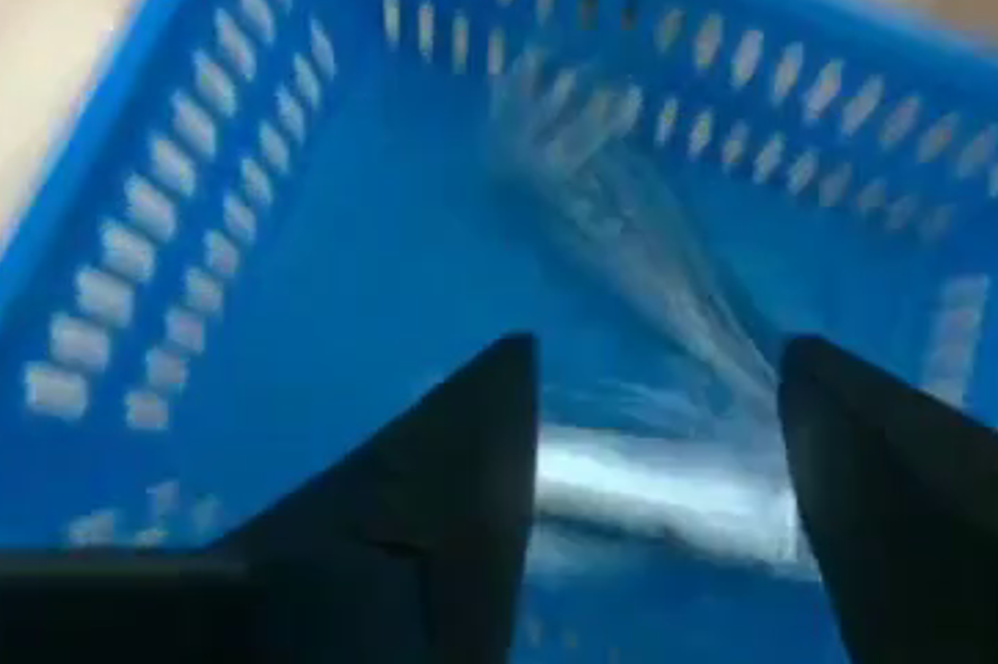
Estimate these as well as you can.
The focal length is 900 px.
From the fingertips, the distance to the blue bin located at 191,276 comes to 8.3 centimetres.
